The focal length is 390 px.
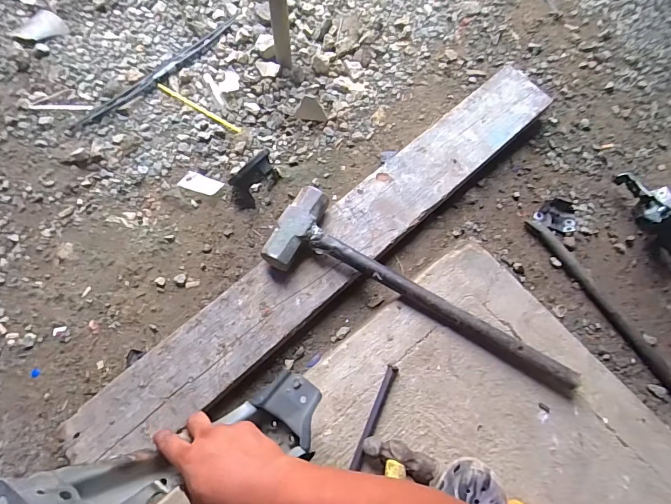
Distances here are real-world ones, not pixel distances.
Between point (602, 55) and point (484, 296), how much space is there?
87.5cm

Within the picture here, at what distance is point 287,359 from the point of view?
797 mm

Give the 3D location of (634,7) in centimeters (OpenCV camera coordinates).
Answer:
(90.8, -74.1, 119.8)

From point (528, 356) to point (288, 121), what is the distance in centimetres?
76.6

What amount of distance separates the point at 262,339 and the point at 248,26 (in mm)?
867

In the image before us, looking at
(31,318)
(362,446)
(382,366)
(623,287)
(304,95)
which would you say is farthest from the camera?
(304,95)

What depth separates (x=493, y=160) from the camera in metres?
0.963

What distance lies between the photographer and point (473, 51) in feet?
3.679

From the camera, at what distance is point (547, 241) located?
908mm

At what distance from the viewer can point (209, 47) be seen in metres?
1.077

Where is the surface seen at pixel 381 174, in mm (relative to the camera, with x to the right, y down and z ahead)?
(105, -174, 893)

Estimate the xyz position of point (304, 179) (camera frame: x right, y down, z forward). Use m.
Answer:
(-0.074, -0.173, 0.941)

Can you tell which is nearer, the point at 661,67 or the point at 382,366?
the point at 382,366

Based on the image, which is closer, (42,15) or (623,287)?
(623,287)

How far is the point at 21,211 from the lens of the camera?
0.895 metres

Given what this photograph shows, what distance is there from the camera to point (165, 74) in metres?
1.046

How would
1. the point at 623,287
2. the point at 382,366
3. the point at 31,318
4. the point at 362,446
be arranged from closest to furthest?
1. the point at 362,446
2. the point at 382,366
3. the point at 31,318
4. the point at 623,287

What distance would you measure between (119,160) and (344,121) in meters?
0.560

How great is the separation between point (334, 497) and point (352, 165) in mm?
757

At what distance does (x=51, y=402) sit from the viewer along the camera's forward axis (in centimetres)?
75.7

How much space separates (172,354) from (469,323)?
55.8 centimetres

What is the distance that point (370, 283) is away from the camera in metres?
0.857
